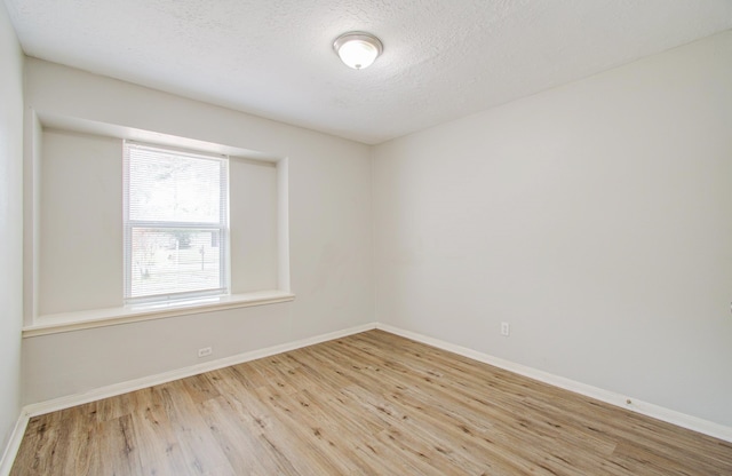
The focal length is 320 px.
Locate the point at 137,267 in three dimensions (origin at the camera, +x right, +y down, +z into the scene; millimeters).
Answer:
(-2145, 274, 3051)

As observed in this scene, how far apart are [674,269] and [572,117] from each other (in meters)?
1.36

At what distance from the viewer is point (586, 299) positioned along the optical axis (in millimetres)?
2621

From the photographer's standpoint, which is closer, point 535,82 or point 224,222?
point 535,82

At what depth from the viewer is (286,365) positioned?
322cm

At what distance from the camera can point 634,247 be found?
2389mm

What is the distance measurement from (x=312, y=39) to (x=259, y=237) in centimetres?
230

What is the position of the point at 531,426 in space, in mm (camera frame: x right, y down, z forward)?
(1104, 1257, 2168)

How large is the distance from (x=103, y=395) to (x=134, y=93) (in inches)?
97.1

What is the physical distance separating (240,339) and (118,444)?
54.2 inches

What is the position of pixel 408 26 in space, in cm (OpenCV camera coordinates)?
(27, -131, 201)

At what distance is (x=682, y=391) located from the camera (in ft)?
7.18

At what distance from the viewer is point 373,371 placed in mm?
3078

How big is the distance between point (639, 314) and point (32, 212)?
4431 mm

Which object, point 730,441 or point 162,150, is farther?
point 162,150

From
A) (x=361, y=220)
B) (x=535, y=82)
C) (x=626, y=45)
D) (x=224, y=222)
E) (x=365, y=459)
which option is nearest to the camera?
(x=365, y=459)

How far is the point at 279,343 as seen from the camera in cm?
361

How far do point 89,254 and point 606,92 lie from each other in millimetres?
4409

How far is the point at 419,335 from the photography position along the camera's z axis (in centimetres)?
395

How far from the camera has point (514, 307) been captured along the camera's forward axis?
10.1ft

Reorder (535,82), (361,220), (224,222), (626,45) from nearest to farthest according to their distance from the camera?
(626,45) < (535,82) < (224,222) < (361,220)

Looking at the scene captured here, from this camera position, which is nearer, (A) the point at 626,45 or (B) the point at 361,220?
(A) the point at 626,45

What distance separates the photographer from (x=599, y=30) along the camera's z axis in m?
2.04
